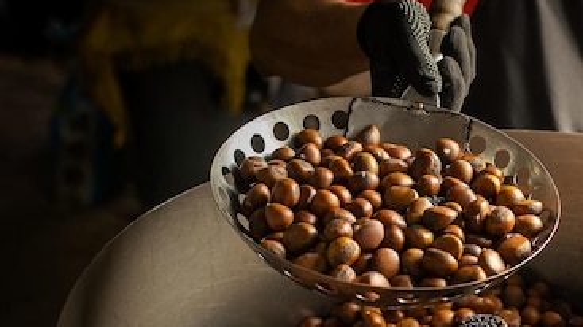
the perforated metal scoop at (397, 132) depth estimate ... 5 feet
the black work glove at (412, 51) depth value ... 5 feet
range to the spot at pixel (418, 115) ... 5 feet
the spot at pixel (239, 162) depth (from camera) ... 5 feet
